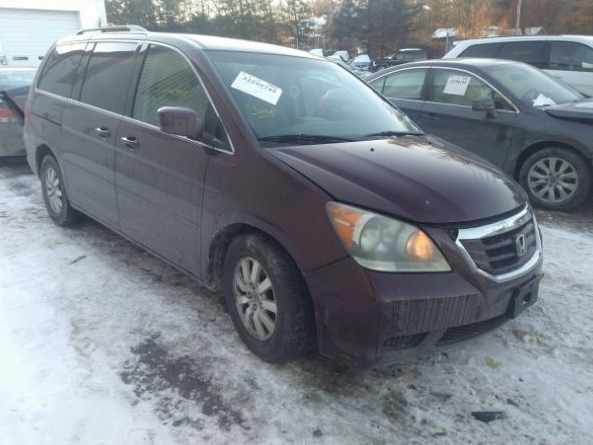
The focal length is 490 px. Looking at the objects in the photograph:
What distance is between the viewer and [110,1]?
39356 mm

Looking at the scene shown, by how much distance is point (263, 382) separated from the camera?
2610mm

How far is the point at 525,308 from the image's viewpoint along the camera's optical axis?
2.65 metres

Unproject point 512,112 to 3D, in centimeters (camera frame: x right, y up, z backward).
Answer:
(244, 124, -548)

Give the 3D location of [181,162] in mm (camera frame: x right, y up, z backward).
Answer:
(-722, 377, -3047)

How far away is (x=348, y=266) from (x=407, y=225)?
0.34m

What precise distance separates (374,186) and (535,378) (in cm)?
139

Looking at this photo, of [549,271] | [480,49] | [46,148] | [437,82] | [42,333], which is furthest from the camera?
[480,49]

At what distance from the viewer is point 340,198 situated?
2313 millimetres

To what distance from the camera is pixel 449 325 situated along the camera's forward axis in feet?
7.54

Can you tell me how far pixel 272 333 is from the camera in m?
2.62

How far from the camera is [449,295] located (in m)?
2.24

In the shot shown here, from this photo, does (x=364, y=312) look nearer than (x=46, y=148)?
Yes

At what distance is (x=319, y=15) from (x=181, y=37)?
64089 mm

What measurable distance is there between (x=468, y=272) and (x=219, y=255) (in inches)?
56.1

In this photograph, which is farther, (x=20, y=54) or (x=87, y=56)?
(x=20, y=54)

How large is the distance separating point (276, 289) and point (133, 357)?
100 cm

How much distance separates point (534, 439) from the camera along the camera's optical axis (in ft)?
7.34

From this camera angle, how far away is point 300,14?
58757 millimetres

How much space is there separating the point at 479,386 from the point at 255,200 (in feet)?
5.08

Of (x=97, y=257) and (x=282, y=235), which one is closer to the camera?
(x=282, y=235)

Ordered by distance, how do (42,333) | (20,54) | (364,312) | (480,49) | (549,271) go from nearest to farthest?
(364,312)
(42,333)
(549,271)
(480,49)
(20,54)

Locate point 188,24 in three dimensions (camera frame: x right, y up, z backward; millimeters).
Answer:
(-9409, 17249, -42199)
